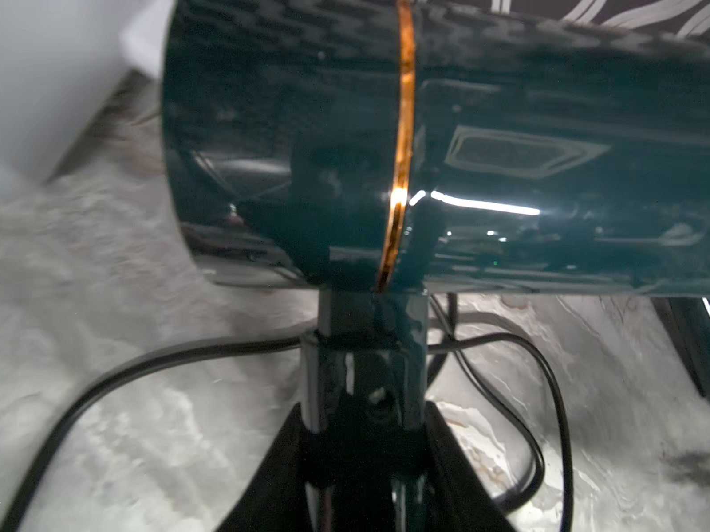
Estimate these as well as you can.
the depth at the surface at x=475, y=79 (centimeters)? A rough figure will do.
6 cm
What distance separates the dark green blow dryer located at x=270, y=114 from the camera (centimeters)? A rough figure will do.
6 cm
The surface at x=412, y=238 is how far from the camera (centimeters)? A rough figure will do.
7 cm
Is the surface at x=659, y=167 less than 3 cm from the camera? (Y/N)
N
